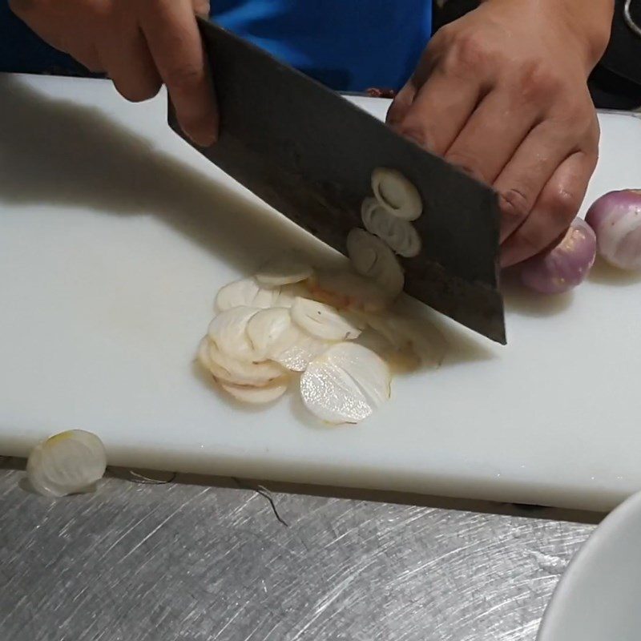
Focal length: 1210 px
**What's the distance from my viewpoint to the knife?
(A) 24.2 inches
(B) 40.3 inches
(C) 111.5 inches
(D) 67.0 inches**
(A)

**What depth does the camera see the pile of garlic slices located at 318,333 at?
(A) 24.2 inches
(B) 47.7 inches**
(A)

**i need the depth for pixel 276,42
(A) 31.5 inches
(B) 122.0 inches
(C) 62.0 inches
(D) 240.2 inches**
(A)

